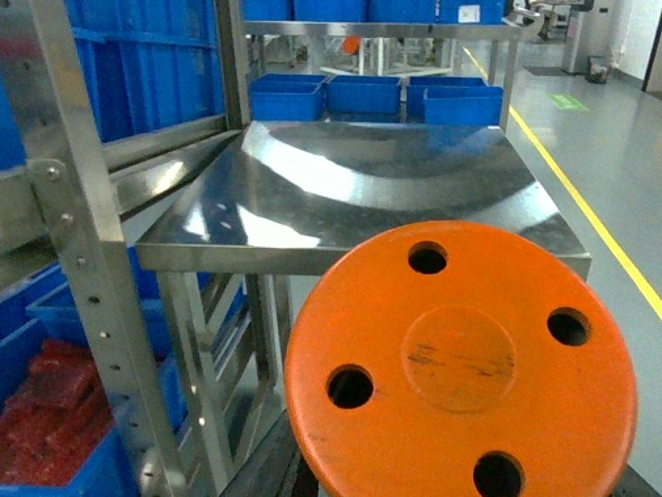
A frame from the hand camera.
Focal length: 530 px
Taking 1.8 inches as the threshold, is the round orange cap at x=462, y=379 beyond it from the camera?
1. No 2. Yes
Answer: 2
Taking 1.7 inches as the threshold, is the point at x=514, y=324 beyond it from the camera?
1. Yes 2. No
Answer: 1
Taking 1 inch as the threshold, is the point at x=493, y=470 beyond it from the camera?
1. Yes 2. No
Answer: 1
Taking 46 inches as the threshold, is the point at x=189, y=476 beyond it from the camera?
1. No 2. Yes
Answer: 1
Taking 90 inches as the threshold, is the point at x=156, y=43 beyond it from the camera?
1. Yes 2. No
Answer: 2
Taking 1.6 inches as the threshold, is the point at x=439, y=487 beyond it from the camera?
1. No 2. Yes
Answer: 2
Is distance camera to the point at x=237, y=354 smaller than 40 inches?
1. Yes 2. No
Answer: 2
